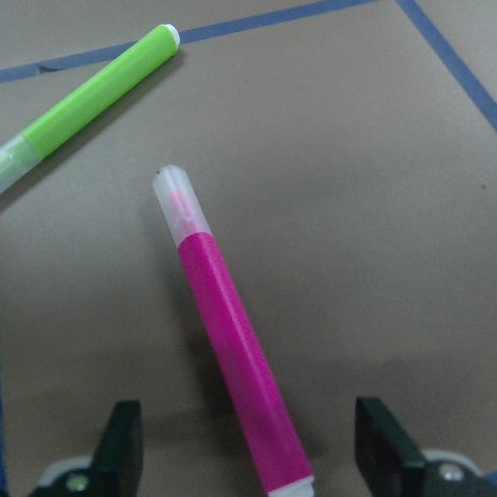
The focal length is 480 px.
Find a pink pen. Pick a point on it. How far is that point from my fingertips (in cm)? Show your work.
Where the fingertips would meet: pixel (246, 421), depth ≈ 16.0 cm
Pink pen: pixel (284, 468), depth ≈ 14.5 cm
Forward = object depth - fingertip depth = 14.5 - 16.0 = -1.5 cm
Right of the fingertips ≈ 1.0 cm
Down from the fingertips ≈ 0.9 cm
Straight-line distance = √(forward² + right² + down²) = √((-1.5)² + 1.0² + 0.9²) = 2.0 cm
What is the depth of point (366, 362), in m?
0.173
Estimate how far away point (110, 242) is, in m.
0.202
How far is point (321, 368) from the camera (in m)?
0.172
